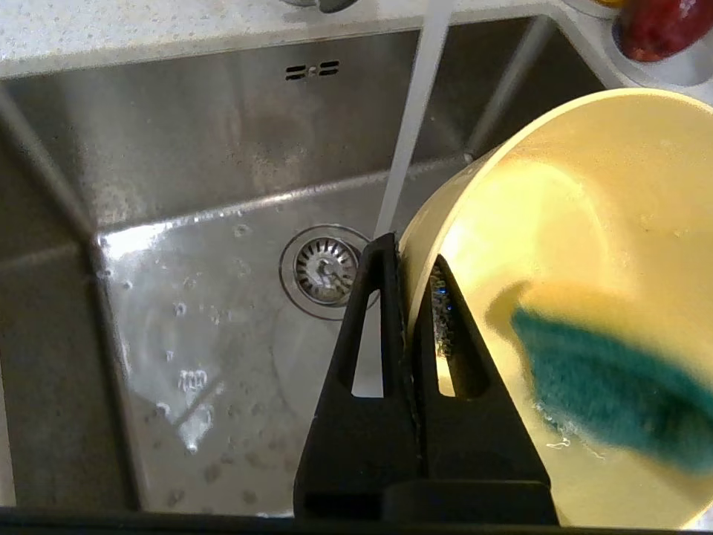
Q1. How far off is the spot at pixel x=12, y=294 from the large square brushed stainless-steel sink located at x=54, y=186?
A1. 14.2 centimetres.

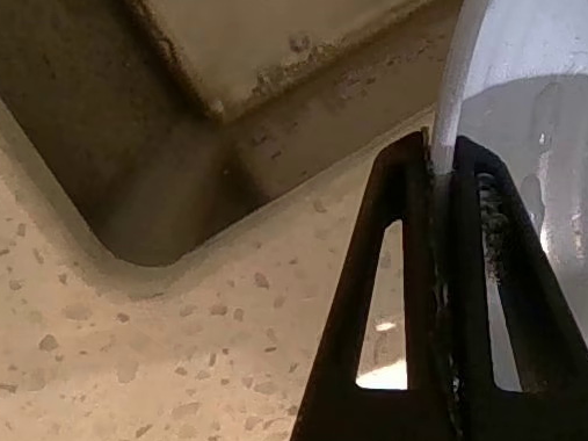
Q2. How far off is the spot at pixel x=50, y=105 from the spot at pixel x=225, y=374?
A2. 8.1 centimetres.

